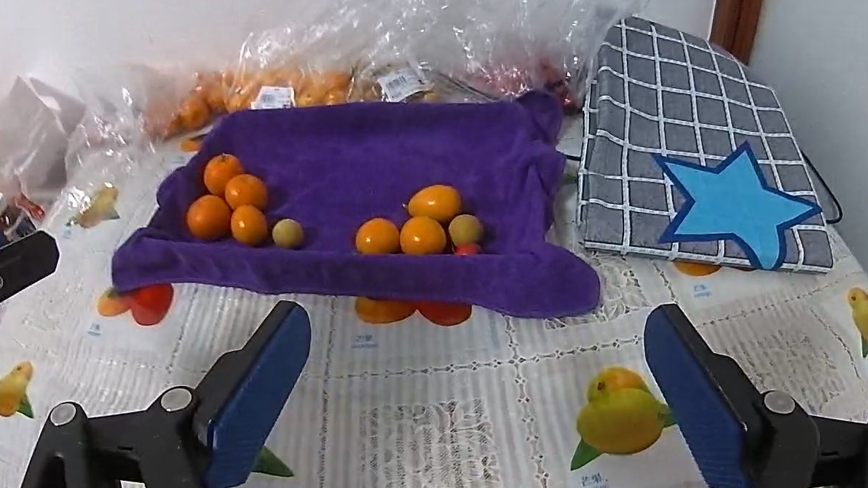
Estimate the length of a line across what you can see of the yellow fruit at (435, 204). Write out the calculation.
Actual size ≈ 4.3 cm
Edges: (408, 204), (461, 204)
Size in the image = 461 - 408 = 53 px
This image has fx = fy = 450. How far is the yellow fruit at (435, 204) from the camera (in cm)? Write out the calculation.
Depth = focal length · actual size / size in the image = 450 · 4.3 / 53 = 36.5 cm
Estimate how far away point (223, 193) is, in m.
0.375
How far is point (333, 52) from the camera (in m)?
0.517
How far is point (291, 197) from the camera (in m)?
0.390
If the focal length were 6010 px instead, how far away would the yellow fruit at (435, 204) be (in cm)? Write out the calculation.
Depth = focal length · actual size / size in the image = 6010 · 4.3 / 53 = 487.6 cm
